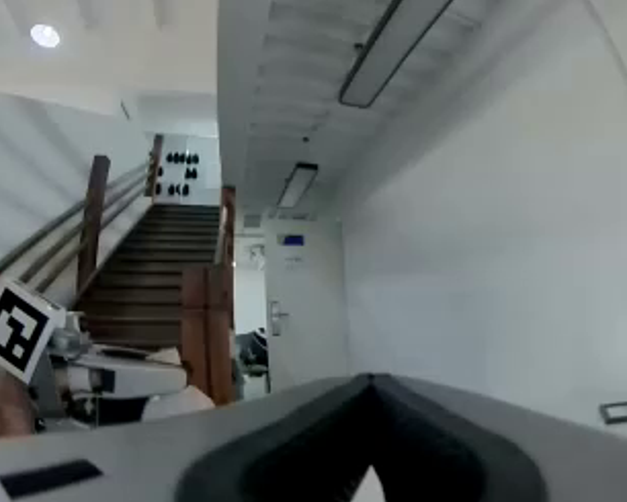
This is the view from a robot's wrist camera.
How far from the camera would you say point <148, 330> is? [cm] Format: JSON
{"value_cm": 283}
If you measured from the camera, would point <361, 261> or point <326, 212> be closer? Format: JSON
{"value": "point <361, 261>"}
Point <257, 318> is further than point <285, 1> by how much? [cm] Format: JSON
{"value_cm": 379}
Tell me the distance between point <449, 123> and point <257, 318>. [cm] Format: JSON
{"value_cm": 433}
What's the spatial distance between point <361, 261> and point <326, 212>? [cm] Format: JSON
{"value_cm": 134}
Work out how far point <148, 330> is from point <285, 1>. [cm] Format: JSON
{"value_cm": 287}
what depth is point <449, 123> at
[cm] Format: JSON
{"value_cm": 168}
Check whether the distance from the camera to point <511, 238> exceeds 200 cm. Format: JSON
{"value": false}
